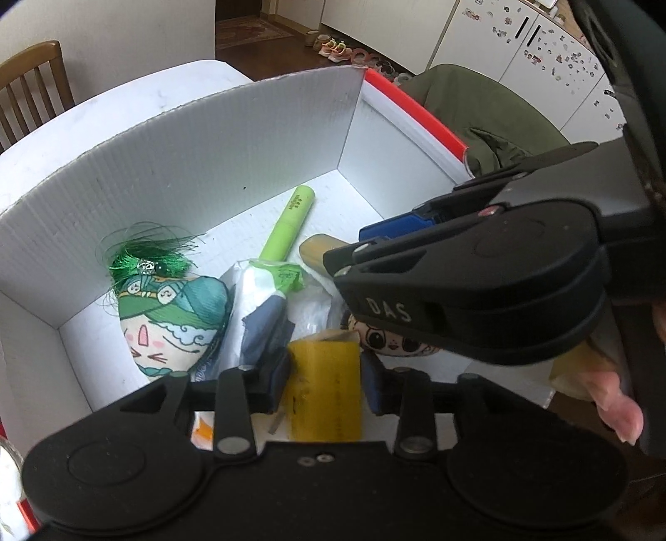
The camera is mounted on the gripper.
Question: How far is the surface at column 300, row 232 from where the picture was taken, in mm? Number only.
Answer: 235

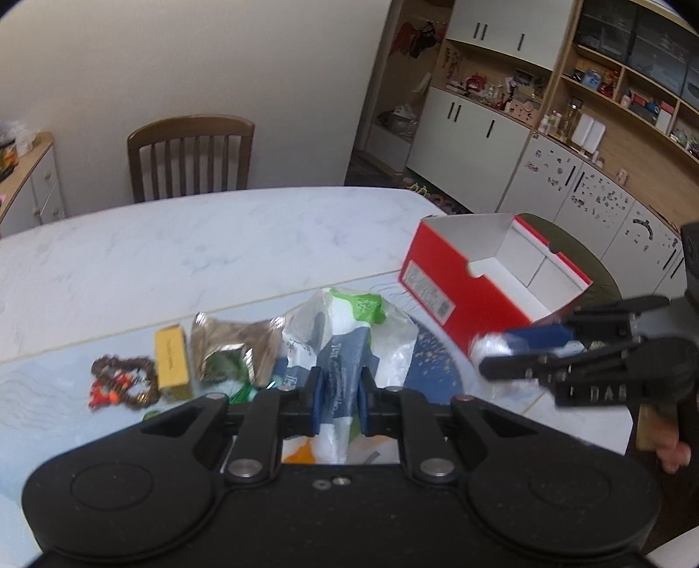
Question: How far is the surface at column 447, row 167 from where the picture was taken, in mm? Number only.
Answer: 2365

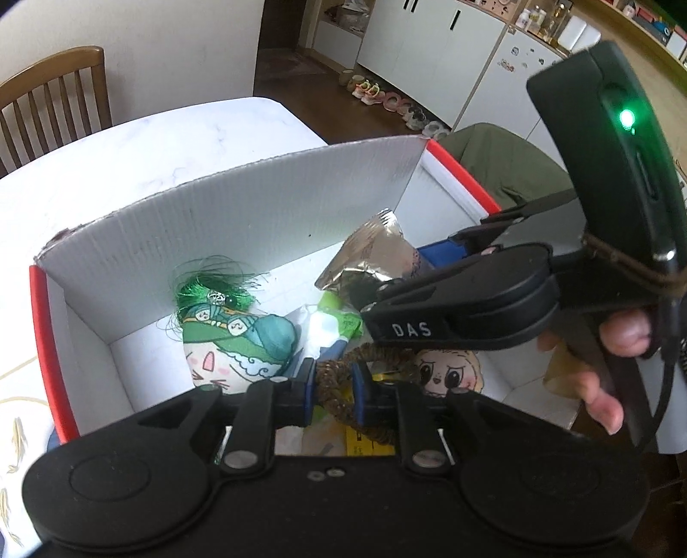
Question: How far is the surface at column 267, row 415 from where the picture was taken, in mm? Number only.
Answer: 79

